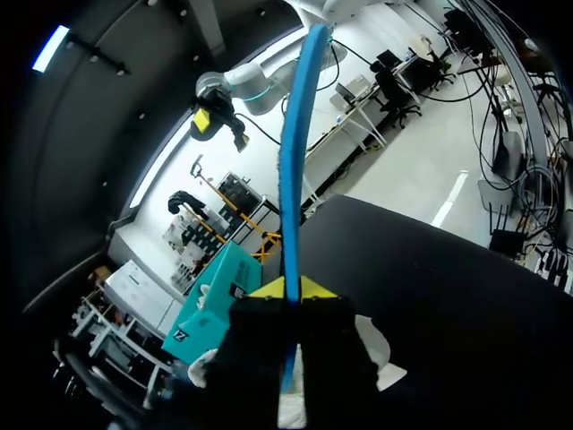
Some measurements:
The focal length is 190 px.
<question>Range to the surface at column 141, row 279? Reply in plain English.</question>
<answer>In camera coordinates, the surface at column 141, row 279 has a depth of 2.41 m.</answer>
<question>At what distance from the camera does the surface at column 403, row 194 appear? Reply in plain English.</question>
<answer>Along the camera's viewing axis, the surface at column 403, row 194 is 1.54 m out.</answer>
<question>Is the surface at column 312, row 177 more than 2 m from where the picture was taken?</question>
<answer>Yes</answer>
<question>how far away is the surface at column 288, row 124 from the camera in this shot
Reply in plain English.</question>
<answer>From the lens, the surface at column 288, row 124 is about 0.07 m away.</answer>
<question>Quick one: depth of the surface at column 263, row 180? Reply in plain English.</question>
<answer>The surface at column 263, row 180 appears at a camera distance of 3.09 m.</answer>
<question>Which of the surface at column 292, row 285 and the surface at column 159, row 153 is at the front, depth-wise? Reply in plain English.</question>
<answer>When the surface at column 292, row 285 and the surface at column 159, row 153 are compared by distance to the camera, the closer is the surface at column 292, row 285.</answer>
